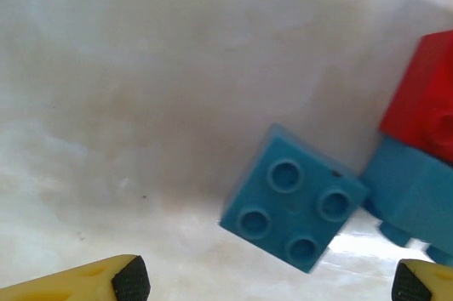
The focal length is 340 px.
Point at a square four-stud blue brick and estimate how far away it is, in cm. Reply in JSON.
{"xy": [295, 195], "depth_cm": 9.3}
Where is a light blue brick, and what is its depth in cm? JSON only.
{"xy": [424, 200], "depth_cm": 8.3}
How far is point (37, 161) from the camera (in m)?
0.11
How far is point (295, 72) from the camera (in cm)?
10.5
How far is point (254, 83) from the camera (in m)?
0.10
